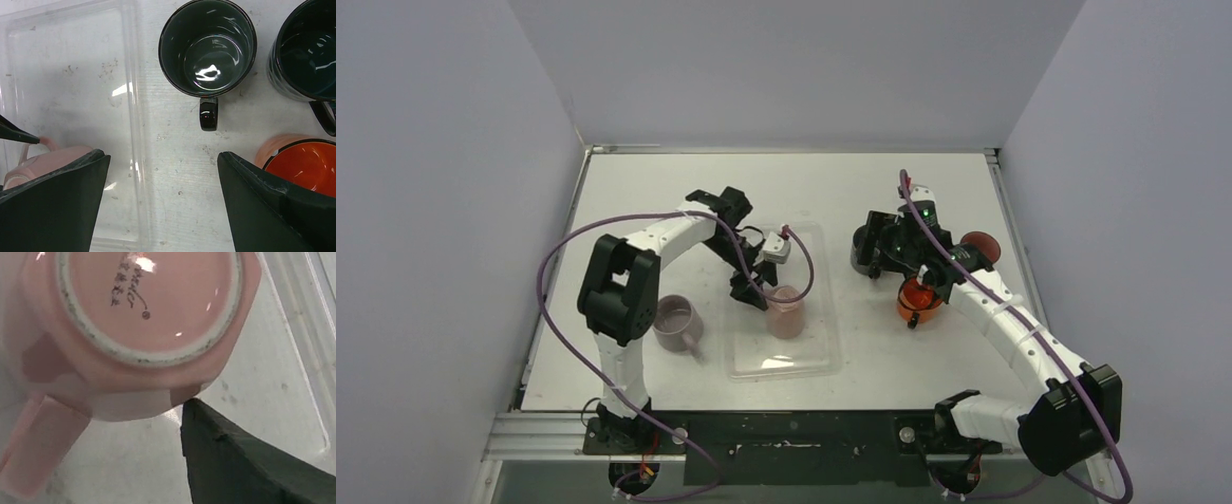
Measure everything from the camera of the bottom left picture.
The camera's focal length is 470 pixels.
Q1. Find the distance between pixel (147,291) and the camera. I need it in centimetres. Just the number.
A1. 11.2

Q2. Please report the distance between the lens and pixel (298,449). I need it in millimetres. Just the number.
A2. 265

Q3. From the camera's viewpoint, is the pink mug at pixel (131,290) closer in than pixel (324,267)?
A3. Yes

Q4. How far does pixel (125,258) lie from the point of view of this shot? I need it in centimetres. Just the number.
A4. 11.0

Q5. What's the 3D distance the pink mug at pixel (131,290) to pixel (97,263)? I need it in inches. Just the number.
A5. 0.4

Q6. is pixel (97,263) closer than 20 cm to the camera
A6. Yes

